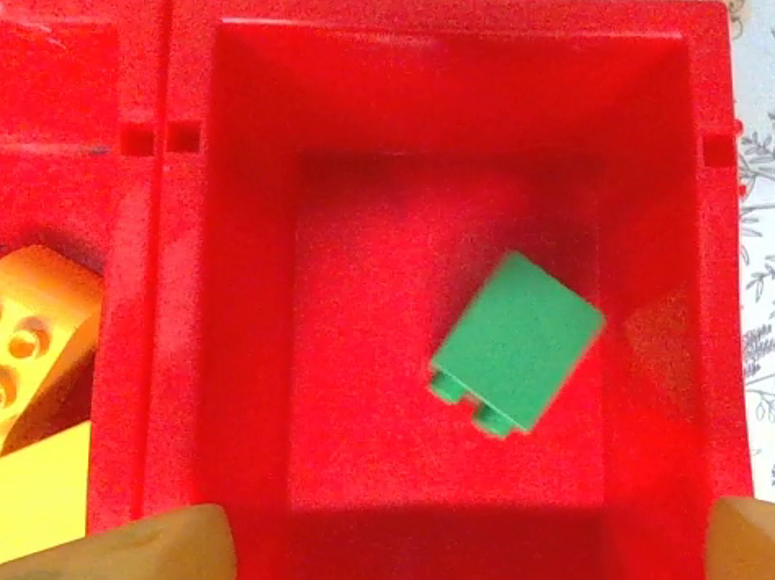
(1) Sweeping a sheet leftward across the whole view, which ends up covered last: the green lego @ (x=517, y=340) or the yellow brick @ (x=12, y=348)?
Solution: the yellow brick
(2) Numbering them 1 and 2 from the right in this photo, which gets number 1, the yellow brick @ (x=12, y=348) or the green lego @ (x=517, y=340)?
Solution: the green lego
